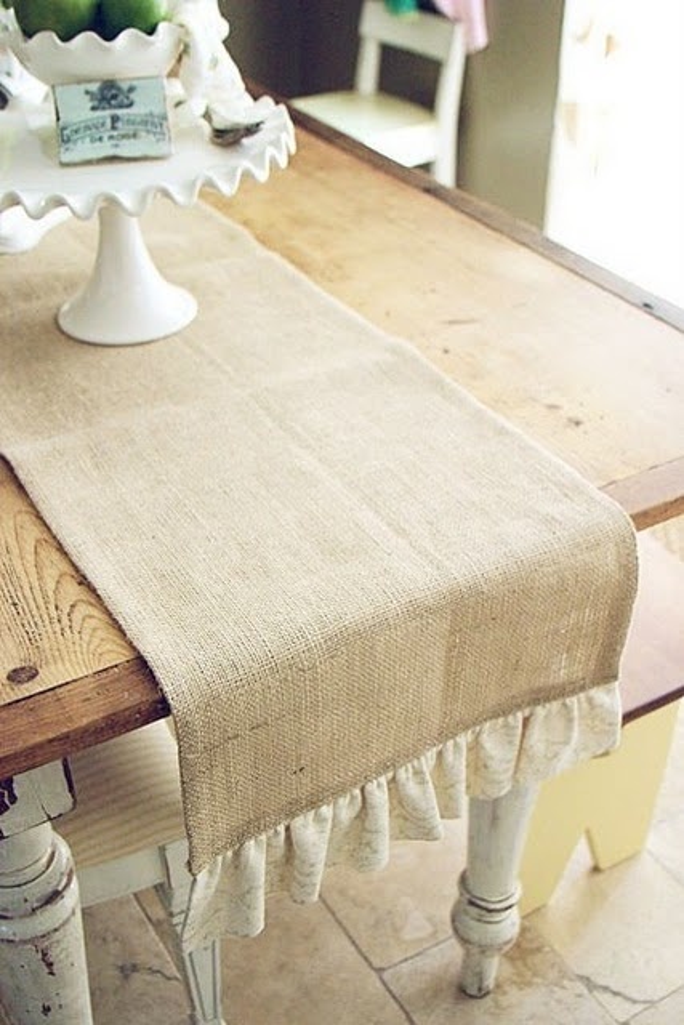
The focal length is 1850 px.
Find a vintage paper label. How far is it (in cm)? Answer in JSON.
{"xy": [112, 120], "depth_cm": 189.4}
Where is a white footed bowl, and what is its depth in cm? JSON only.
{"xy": [98, 55], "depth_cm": 185.0}
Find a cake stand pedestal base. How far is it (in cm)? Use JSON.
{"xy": [125, 290], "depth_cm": 197.4}
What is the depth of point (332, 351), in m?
1.959
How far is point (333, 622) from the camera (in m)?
1.592
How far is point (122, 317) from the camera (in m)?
1.977
